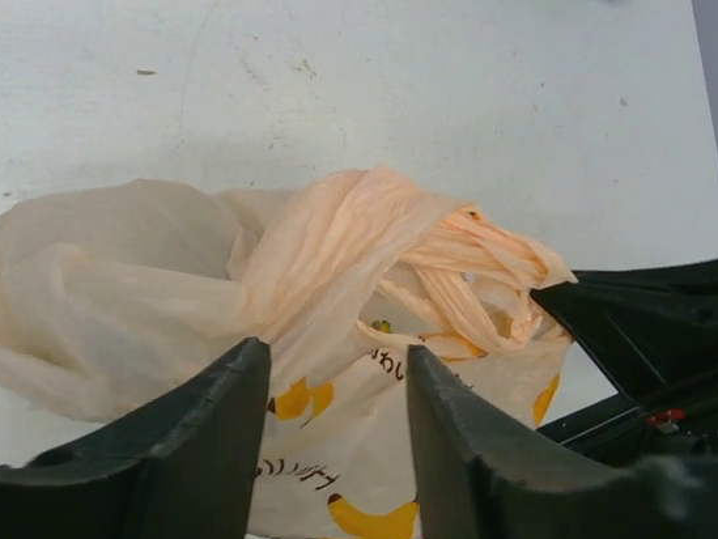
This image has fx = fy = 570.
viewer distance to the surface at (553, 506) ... 4.3 cm
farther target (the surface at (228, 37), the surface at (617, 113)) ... The surface at (617, 113)
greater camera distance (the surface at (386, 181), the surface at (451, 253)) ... The surface at (451, 253)
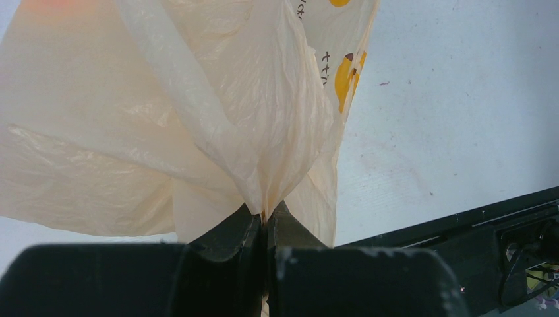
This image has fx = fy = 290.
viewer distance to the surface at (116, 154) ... 26.7 cm
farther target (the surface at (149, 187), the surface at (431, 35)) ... The surface at (431, 35)
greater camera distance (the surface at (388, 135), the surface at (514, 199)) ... The surface at (514, 199)
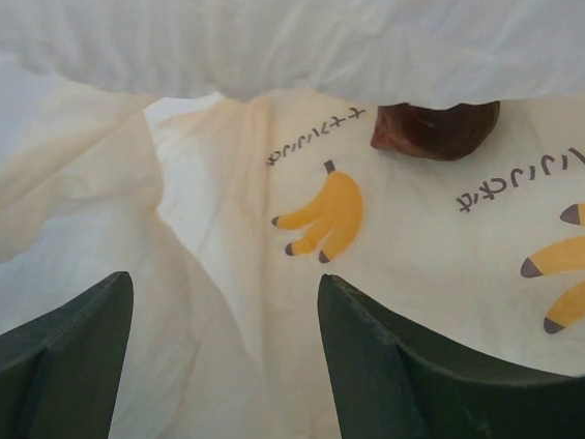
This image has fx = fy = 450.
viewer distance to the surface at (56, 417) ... 7.8 cm
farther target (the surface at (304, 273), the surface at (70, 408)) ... The surface at (304, 273)
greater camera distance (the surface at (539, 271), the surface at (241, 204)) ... The surface at (241, 204)
